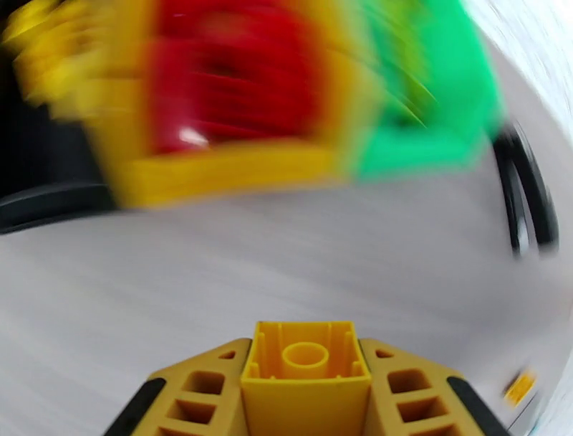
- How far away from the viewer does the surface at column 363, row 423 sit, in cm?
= 6.1
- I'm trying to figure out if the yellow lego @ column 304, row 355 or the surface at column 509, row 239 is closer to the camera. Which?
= yellow lego @ column 304, row 355
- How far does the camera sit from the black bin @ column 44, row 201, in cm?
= 11.6
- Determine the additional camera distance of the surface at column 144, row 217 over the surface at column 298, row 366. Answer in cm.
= 10.4
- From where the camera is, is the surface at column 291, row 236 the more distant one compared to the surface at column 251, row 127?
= Yes.
